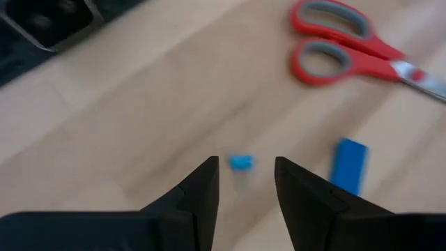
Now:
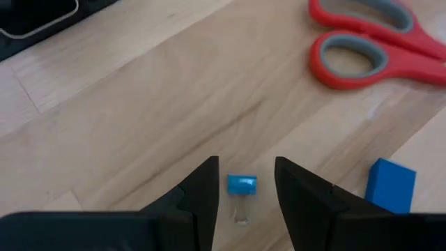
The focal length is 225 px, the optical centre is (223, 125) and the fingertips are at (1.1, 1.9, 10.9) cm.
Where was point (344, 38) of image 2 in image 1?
[318, 44]
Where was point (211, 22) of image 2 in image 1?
[209, 32]
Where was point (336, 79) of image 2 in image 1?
[311, 78]
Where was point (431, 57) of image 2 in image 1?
[382, 58]
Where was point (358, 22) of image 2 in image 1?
[328, 31]
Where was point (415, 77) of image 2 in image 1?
[371, 74]
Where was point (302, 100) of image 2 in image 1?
[285, 95]
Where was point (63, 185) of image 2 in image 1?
[97, 174]
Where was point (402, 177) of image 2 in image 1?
[358, 151]
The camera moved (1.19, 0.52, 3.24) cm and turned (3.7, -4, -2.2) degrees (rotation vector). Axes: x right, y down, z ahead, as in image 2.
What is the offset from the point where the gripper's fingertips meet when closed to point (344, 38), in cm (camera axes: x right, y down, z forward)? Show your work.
Match in image 1: (318, 44)
Lens distortion: small
Without the rotation = (318, 44) rotated by (-3.7, 4, 2.2) degrees = (338, 62)
Disparity in y = 62 - 38 = 24 px
Pixels from centre = 62 - 125 = -63 px
Depth = (focal length * move down - pixels from centre * move ahead) / disparity = (225 * 0.52 - (-63) * 3.24) / 24 = (117 - (-204.12)) / 24 = 321.12 / 24 = 13.4 cm
Right of the camera ≈ 7.3 cm
Down from the camera ≈ -5.3 cm
From the fingertips = (right, down, depth) - fingertips = (7.3, -5.3, 13.4) - (1.1, 1.9, 10.9) = (6.2, -7.2, 2.5) cm
Between the fingers? no
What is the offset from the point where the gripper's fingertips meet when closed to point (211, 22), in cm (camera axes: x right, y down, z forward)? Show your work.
Match in image 1: (209, 32)
Lens distortion: small
Without the rotation = (209, 32) rotated by (-3.7, 4, 2.2) degrees = (228, 49)
Disparity in y = 49 - 22 = 27 px
Pixels from centre = 49 - 125 = -76 px
Depth = (focal length * move down - pixels from centre * move ahead) / disparity = (225 * 0.52 - (-76) * 3.24) / 27 = (117 - (-246.24)) / 27 = 363.24 / 27 = 13.5 cm
Right of the camera = (x - centre x) * depth / focal length = (211 - 223) * 13.5 / 225 = -0.7 cm
Down from the camera = (y - centre y) * depth / focal length = (22 - 125) * 13.5 / 225 = -6.2 cm
From the fingertips = (right, down, depth) - fingertips = (-0.7, -6.2, 13.5) - (1.1, 1.9, 10.9) = (-1.8, -8.1, 2.6) cm
Between the fingers? no
